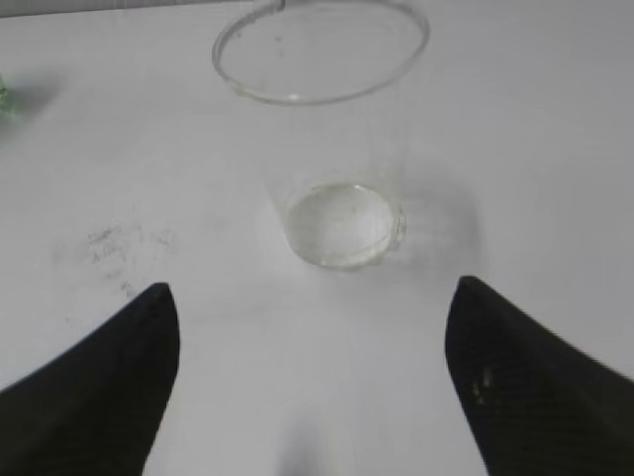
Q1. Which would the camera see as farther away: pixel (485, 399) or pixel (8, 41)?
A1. pixel (8, 41)

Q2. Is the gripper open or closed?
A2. The gripper is open.

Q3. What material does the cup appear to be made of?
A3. The cup appears to be made of clear glass or transparent plastic.

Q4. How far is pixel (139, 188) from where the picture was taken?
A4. 265 mm

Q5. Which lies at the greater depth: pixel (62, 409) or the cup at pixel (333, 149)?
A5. the cup at pixel (333, 149)

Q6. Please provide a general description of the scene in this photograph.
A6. A transparent, empty cup with a wide rim and a narrower base stands on a pale surface marked by some dark smudges. Two black gripper fingers extend into the view from the lower left and lower right, and part of a small green object is visible at the left edge.

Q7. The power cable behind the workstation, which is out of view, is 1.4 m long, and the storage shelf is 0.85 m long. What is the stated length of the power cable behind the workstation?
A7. 1.4 m

